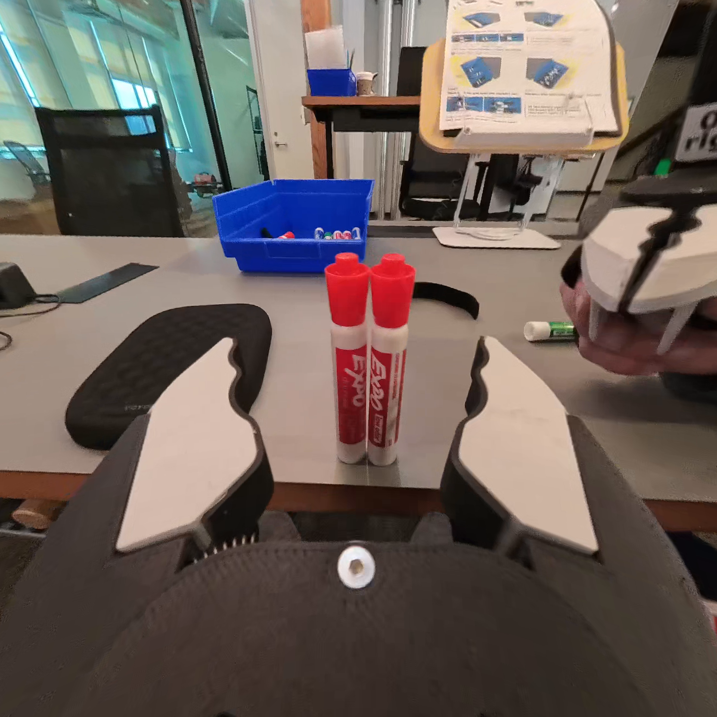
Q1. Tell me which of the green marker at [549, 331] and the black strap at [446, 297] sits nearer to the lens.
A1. Between the black strap at [446, 297] and the green marker at [549, 331], the nearer to the camera turns out to be the green marker.

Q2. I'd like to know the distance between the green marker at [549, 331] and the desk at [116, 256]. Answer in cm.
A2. The straight-line distance between the green marker at [549, 331] and the desk at [116, 256] is 85 centimetres.

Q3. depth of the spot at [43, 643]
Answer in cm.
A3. The distance between the lens and the spot at [43, 643] is 4 centimetres.

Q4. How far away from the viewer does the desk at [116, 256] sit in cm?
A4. The distance from the camera to the desk at [116, 256] comes out to 68 centimetres.

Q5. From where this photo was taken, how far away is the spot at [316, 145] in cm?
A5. The spot at [316, 145] has a depth from the camera of 249 centimetres.

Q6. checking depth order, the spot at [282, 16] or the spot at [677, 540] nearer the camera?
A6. Between the spot at [677, 540] and the spot at [282, 16], the nearer to the camera turns out to be the spot at [677, 540].

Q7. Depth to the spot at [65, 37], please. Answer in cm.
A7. By my estimate, the spot at [65, 37] is 386 centimetres from the camera.

